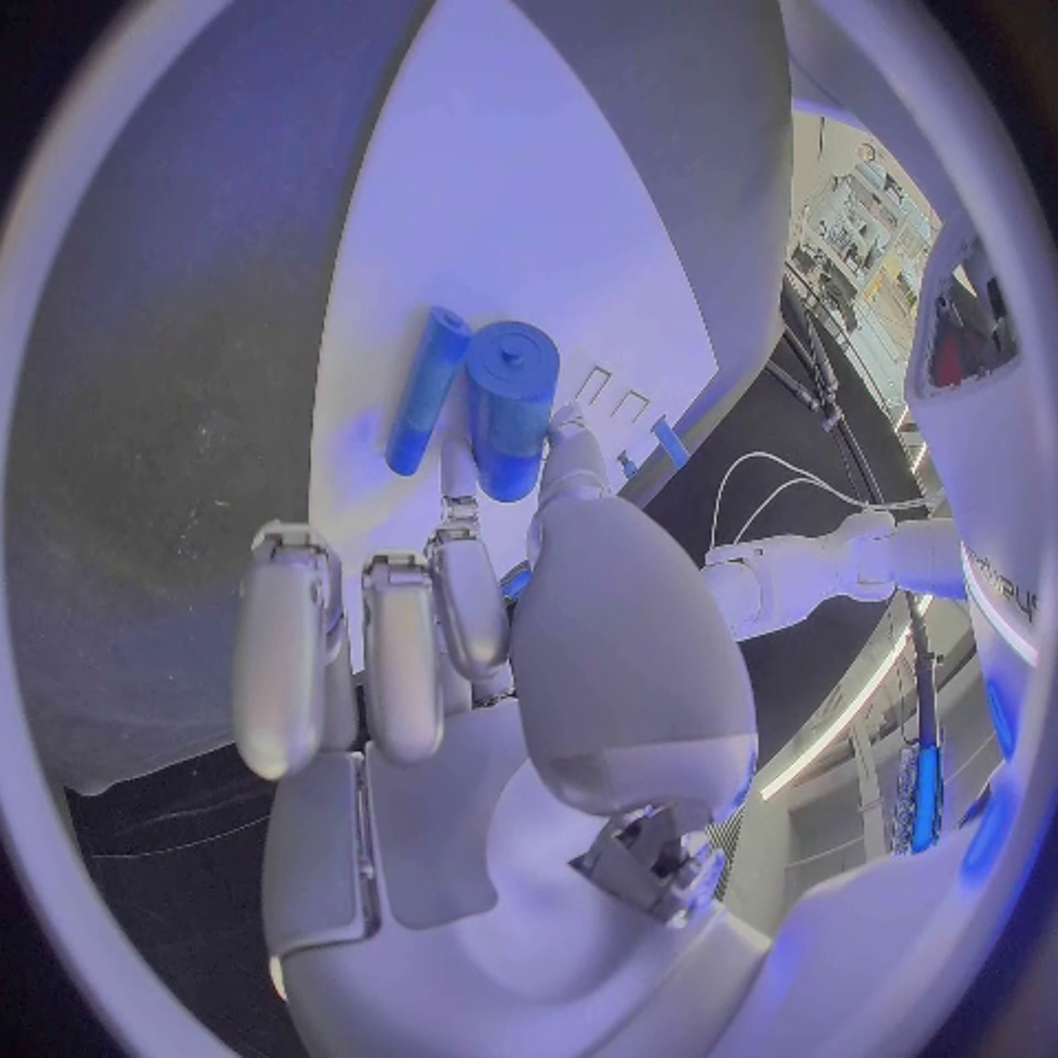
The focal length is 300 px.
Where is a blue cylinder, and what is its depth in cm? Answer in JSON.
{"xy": [441, 347], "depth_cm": 8.0}
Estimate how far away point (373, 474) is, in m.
0.12
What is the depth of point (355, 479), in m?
0.11
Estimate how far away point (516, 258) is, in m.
0.08
